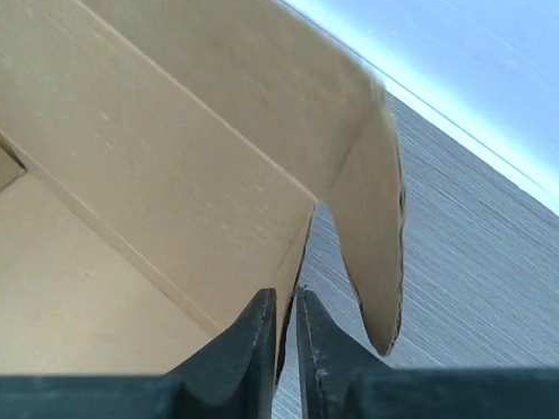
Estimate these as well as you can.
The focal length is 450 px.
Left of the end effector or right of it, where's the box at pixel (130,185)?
left

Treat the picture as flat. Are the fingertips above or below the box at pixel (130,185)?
below

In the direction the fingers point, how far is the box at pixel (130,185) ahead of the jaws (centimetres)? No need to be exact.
12 cm

